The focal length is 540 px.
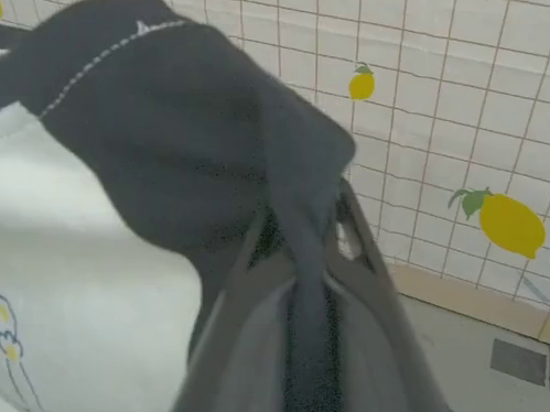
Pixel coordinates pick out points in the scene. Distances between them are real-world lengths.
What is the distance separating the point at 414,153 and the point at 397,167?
3.5 centimetres

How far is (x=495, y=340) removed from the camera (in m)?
0.80

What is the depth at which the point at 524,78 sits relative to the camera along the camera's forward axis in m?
0.54

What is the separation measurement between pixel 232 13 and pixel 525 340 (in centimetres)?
60.6

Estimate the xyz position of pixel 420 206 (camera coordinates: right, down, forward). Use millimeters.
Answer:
(190, 1, 711)

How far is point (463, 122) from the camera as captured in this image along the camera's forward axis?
0.60 m

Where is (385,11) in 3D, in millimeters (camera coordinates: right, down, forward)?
(117, -205, 554)

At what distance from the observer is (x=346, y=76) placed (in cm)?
62.9

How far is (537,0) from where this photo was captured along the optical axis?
482 millimetres

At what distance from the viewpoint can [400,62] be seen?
0.58 metres

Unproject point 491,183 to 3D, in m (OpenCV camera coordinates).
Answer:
(0.256, -0.026, 0.638)

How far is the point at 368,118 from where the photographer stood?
654mm

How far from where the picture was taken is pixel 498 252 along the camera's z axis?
2.308 ft

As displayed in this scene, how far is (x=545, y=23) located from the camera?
492 mm
